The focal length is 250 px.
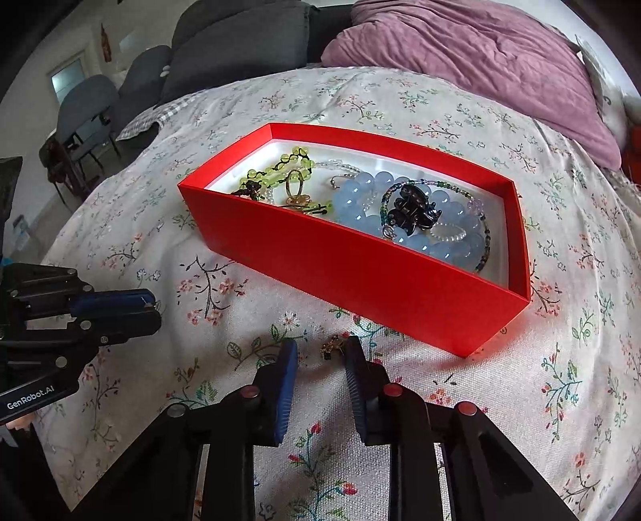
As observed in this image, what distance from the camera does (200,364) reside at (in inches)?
4.64

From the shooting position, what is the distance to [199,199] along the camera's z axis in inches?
4.64

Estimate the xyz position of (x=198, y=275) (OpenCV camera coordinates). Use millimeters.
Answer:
(-81, -5, 148)

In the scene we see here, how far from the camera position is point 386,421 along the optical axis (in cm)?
6.8

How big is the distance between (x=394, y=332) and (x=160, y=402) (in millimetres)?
134

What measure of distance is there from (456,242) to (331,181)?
0.08m

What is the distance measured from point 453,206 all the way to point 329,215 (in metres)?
0.07

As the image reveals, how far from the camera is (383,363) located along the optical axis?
0.11 meters

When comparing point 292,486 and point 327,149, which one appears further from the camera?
point 327,149

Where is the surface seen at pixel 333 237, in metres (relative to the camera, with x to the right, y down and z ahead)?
(0.004, -0.017, 0.091)

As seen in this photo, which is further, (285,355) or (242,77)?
(242,77)

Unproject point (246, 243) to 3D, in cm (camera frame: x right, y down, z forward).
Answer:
(-4.0, -2.0, 12.7)

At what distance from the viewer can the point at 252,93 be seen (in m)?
0.36

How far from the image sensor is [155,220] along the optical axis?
187 millimetres

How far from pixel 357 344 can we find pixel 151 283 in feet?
0.49

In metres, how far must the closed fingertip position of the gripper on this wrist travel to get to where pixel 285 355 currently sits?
0.04

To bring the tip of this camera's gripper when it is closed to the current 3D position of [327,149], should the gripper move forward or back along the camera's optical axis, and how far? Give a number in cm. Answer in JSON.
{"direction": "forward", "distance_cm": 2.3}

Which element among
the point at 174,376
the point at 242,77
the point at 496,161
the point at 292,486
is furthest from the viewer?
the point at 242,77

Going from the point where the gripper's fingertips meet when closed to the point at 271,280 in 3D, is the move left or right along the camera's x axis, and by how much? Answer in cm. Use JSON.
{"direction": "left", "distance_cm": 3.0}

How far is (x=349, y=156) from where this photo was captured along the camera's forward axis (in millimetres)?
148

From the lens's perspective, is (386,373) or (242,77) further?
(242,77)

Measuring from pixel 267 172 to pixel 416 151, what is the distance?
0.10 meters

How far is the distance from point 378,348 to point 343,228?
6.2 centimetres

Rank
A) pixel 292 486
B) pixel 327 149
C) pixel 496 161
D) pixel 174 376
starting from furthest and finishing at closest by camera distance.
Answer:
1. pixel 496 161
2. pixel 327 149
3. pixel 174 376
4. pixel 292 486

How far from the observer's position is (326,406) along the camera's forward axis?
0.10m

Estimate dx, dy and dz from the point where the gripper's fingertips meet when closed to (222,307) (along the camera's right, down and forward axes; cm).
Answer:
(-5.8, -2.2, 0.5)

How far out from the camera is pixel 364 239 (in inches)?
3.30
